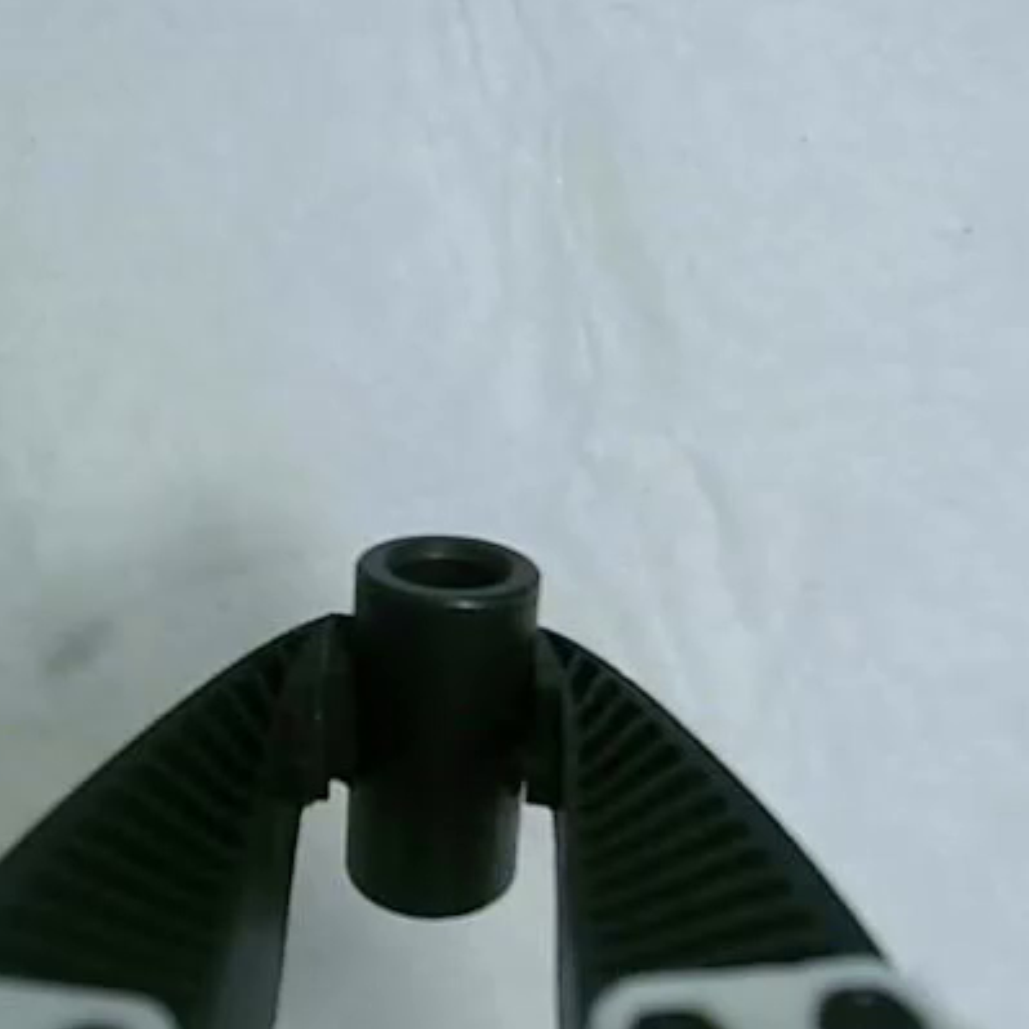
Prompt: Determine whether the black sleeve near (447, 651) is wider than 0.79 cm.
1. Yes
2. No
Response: 1

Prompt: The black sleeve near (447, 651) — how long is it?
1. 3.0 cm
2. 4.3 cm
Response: 2

